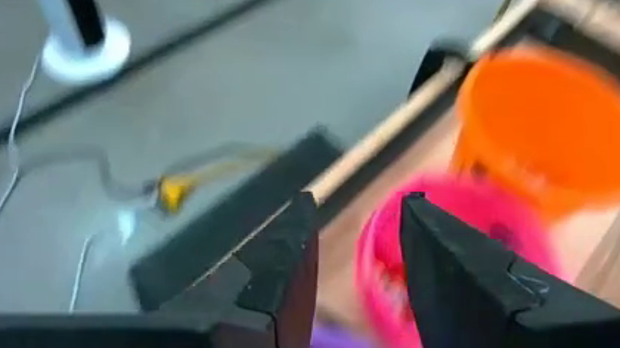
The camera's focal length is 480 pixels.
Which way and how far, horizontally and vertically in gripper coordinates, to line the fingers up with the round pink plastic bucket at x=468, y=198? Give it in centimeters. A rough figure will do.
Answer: 12 right; 13 down
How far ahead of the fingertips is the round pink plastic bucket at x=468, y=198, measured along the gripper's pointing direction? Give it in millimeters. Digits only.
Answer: 260
